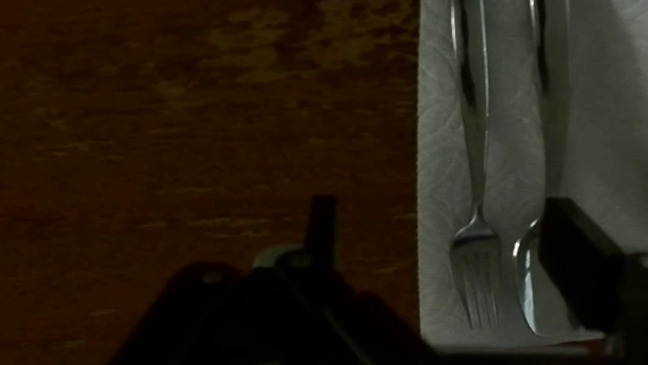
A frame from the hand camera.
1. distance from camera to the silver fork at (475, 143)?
It's 25.1 cm away.
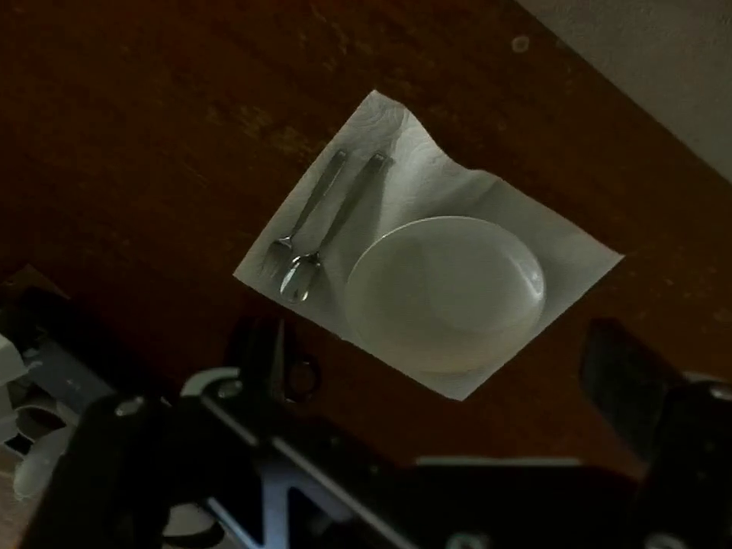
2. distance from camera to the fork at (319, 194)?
It's 58.7 cm away.
